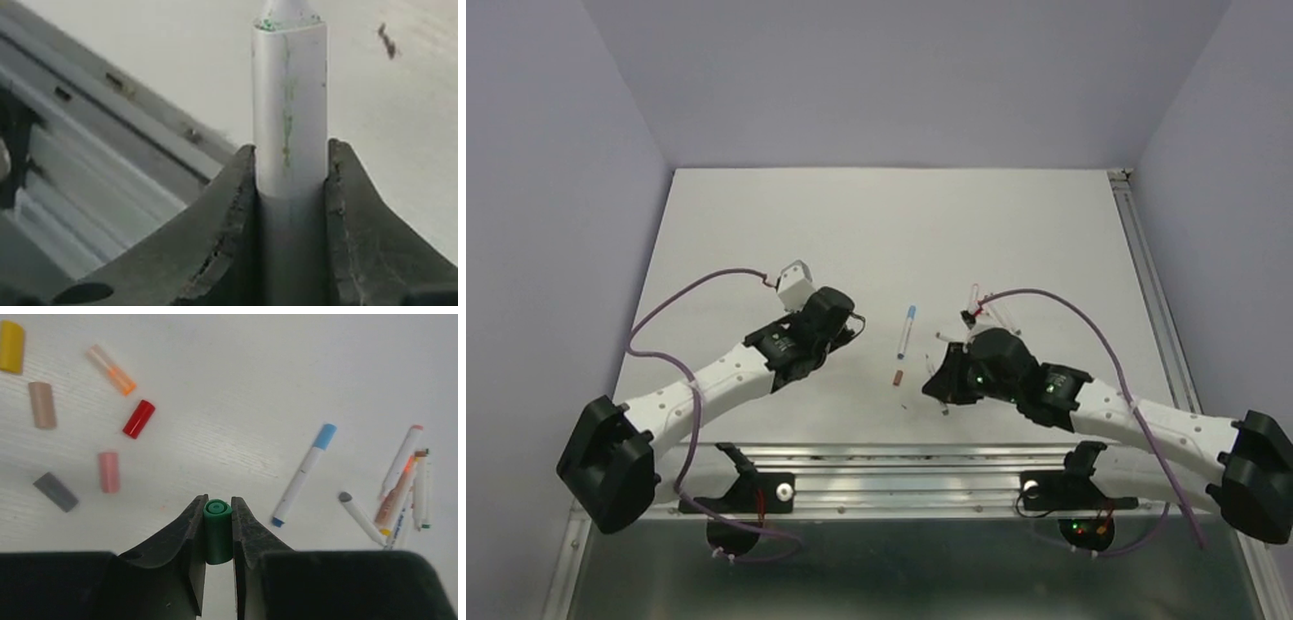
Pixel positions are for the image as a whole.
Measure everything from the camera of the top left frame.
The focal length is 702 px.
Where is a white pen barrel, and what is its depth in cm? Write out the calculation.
Position in the image: (287, 85)
Opposite edges: (258, 191), (323, 190)
Apparent size = sqrt((323 - 258)^2 + (191 - 190)^2) = 65 px
Real size ≈ 1.1 cm
Distance = focal length * real size / apparent size = 702 * 1.1 / 65 = 11.9 cm
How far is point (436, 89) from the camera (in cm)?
23.1
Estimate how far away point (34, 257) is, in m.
0.40
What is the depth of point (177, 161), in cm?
31.7
